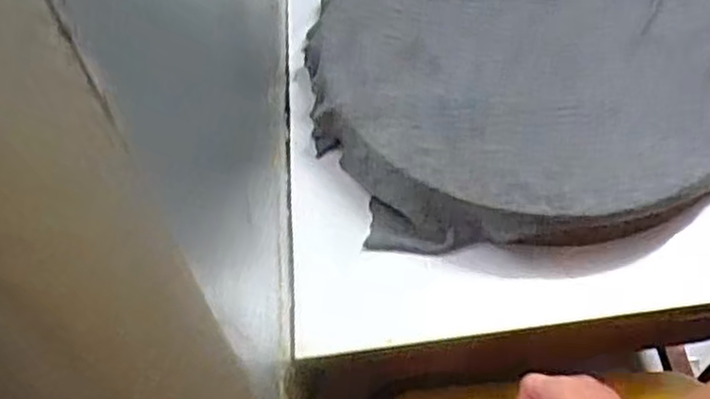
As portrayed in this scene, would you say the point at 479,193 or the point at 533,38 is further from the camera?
the point at 533,38

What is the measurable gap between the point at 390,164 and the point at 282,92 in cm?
18.4

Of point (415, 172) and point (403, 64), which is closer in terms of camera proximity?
point (415, 172)

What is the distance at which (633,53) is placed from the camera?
66.3 centimetres

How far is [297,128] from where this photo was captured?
2.405ft

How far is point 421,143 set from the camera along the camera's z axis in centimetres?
62.5

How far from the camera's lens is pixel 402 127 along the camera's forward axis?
0.638 m

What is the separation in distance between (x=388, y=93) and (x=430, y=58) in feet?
0.197

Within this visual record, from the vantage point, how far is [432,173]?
1.984 ft

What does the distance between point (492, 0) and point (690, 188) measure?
0.285 m

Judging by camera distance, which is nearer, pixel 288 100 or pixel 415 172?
pixel 415 172

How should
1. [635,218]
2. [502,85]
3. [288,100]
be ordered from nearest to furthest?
[635,218] < [502,85] < [288,100]

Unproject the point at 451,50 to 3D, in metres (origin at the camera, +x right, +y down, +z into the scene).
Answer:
(0.092, -0.143, 0.688)

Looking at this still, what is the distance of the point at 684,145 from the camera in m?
0.602

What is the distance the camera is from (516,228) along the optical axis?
58.7 cm

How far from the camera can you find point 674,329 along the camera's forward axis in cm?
62.3

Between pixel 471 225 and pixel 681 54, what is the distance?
0.283m

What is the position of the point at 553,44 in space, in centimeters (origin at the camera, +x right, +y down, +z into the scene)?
(19.1, -15.0, 67.9)

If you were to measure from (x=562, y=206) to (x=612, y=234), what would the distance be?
6.5cm

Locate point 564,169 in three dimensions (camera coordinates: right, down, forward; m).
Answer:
(0.177, -0.025, 0.597)

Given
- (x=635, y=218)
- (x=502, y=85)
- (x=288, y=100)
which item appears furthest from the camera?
(x=288, y=100)

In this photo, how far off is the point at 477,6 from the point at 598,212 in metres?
0.273

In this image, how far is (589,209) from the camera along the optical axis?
1.881 ft
